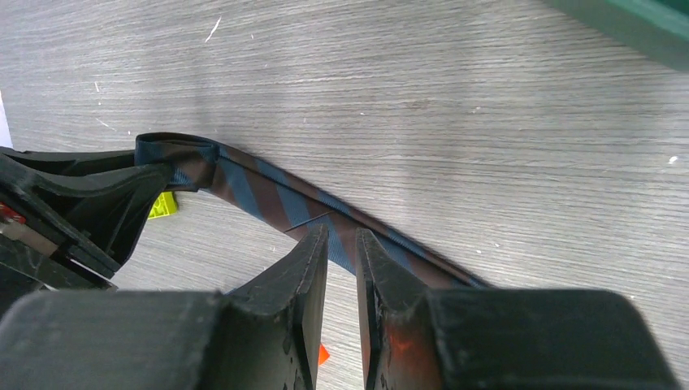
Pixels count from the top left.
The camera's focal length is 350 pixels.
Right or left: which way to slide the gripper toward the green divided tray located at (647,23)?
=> right
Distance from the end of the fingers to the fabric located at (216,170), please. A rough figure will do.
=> 18 cm
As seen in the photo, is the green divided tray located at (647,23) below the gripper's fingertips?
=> no
